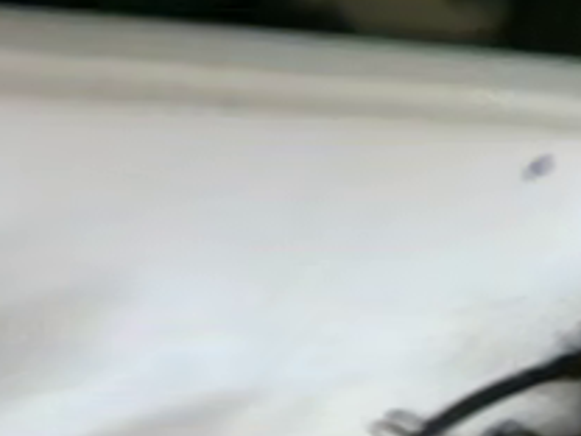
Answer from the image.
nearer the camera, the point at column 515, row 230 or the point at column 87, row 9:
the point at column 87, row 9
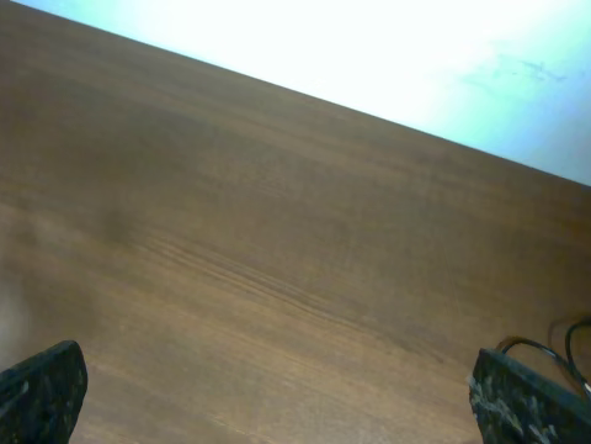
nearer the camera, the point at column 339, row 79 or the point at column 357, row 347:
the point at column 357, row 347
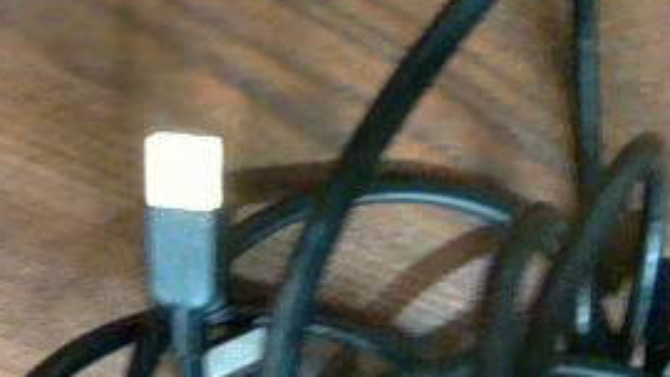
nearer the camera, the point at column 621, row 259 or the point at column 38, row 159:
the point at column 38, row 159
